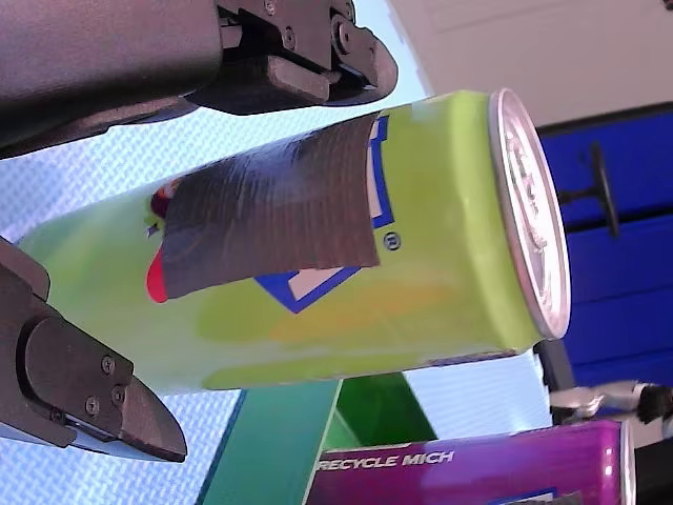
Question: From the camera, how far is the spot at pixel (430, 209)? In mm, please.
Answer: 127 mm

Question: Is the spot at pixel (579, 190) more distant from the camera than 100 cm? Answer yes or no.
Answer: Yes

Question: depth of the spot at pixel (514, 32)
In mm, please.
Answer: 2224 mm

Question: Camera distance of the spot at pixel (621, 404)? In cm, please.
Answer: 217.4 cm

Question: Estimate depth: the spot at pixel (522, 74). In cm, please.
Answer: 232.1 cm

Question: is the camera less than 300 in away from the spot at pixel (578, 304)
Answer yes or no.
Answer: Yes

